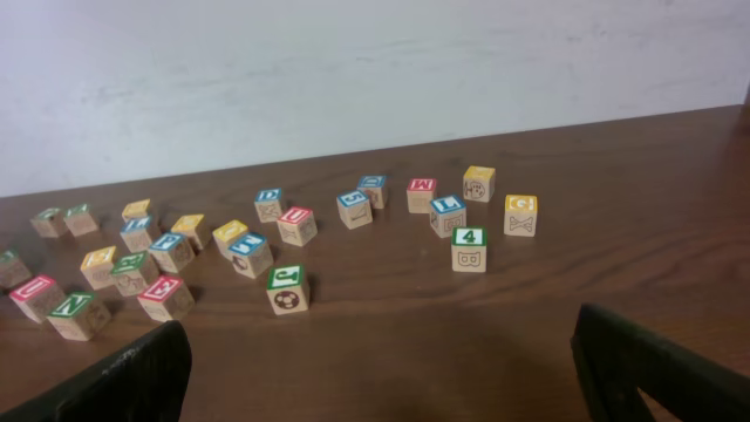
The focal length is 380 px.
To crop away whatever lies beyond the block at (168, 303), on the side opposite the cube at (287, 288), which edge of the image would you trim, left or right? Left
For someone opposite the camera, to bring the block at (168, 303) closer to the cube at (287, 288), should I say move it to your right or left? Left
